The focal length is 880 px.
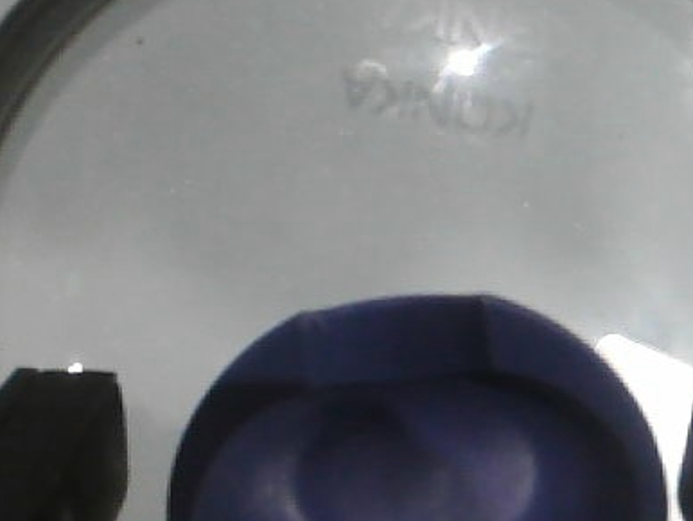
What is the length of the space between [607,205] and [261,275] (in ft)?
0.209

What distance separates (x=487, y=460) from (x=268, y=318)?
0.199 feet

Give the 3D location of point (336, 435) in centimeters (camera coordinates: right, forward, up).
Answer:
(-0.1, 11.5, -2.3)

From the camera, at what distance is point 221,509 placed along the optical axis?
0.111m

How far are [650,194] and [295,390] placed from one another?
0.080 metres

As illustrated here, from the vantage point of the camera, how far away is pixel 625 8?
0.470 ft

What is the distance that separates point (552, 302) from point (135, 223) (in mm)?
77

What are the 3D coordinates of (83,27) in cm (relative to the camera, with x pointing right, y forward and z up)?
(-4.4, 15.0, 3.9)

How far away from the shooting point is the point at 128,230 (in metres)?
0.161

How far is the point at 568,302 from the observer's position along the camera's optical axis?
0.159 metres

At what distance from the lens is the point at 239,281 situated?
0.163 meters

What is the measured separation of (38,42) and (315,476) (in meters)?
0.087

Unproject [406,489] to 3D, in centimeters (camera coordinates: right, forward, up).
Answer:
(0.8, 11.7, -3.0)

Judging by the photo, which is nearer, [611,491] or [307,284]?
[611,491]

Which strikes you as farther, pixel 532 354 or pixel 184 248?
pixel 184 248

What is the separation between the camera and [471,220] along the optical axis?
0.514 feet

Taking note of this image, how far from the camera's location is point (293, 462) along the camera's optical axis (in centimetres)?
11.5

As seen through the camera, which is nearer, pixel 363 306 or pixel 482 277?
pixel 363 306

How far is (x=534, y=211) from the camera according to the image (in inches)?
6.12

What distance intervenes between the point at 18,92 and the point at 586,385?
107mm

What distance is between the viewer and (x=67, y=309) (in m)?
0.164
